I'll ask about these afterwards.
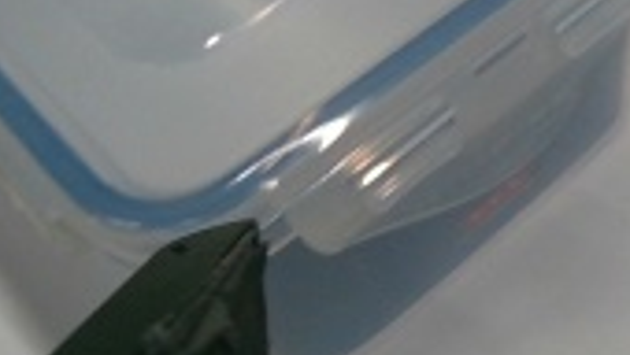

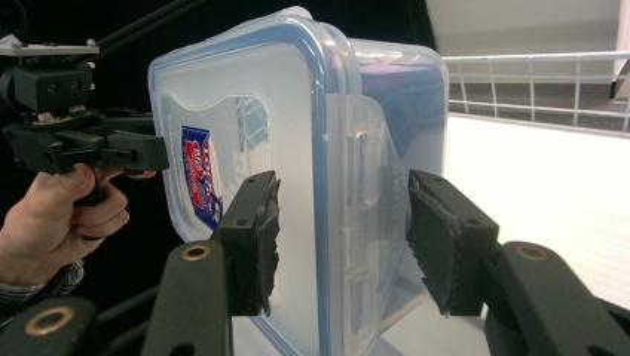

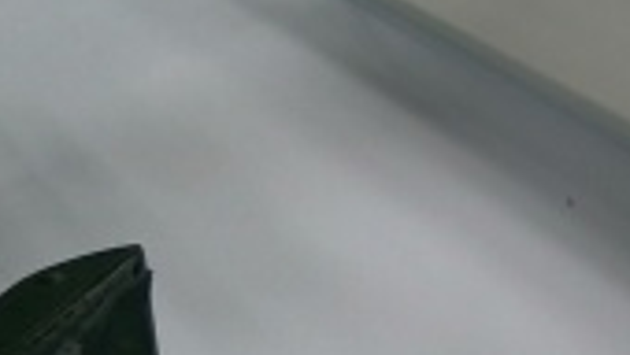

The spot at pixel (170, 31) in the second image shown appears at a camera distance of 1.05 metres.
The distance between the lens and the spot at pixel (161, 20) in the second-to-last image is 1.02 metres.
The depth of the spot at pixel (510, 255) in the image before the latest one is 0.06 metres.
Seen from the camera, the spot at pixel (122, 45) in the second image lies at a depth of 0.98 metres.
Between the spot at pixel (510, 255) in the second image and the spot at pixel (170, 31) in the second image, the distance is 1.21 metres.
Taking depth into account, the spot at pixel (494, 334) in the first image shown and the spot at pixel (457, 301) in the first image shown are 0.01 metres apart.
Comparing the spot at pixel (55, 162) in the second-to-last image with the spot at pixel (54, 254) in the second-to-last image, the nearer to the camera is the spot at pixel (55, 162) in the second-to-last image.
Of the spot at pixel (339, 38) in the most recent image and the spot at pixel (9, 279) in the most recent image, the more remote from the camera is the spot at pixel (339, 38) in the most recent image.
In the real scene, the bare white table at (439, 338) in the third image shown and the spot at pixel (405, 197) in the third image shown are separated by 0.06 metres, point to point.
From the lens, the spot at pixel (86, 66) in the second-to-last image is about 0.27 metres away.
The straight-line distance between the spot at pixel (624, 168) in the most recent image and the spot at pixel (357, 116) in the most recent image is 0.11 metres.
